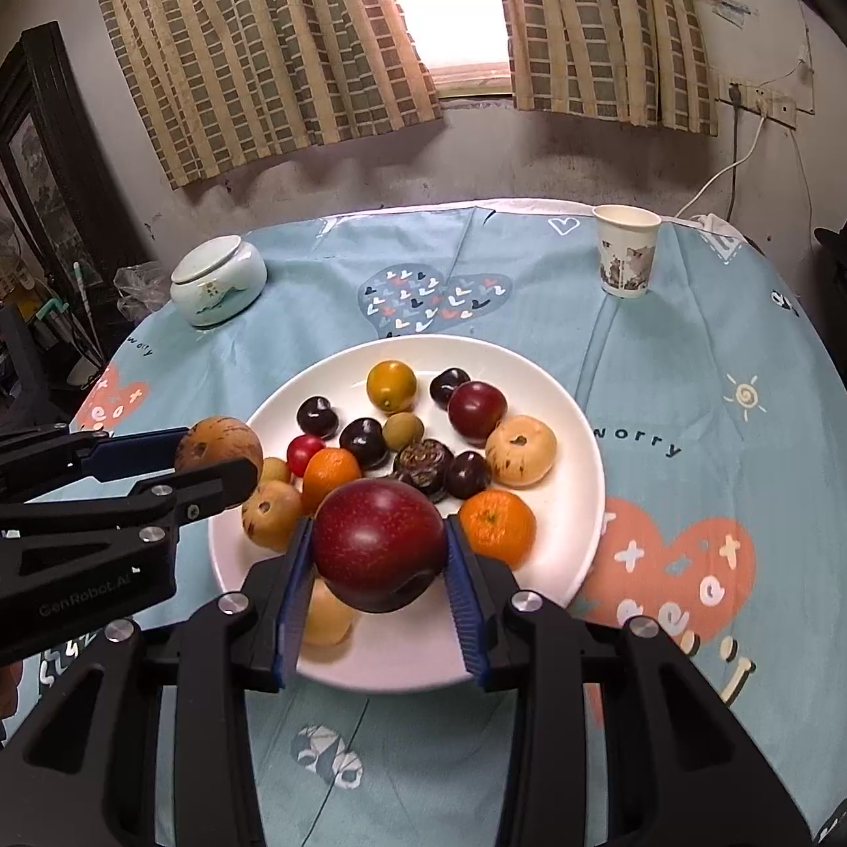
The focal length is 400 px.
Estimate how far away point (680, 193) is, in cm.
66.6
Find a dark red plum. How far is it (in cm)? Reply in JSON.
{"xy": [379, 545], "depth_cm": 9.7}
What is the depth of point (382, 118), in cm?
71.5
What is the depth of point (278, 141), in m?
0.815
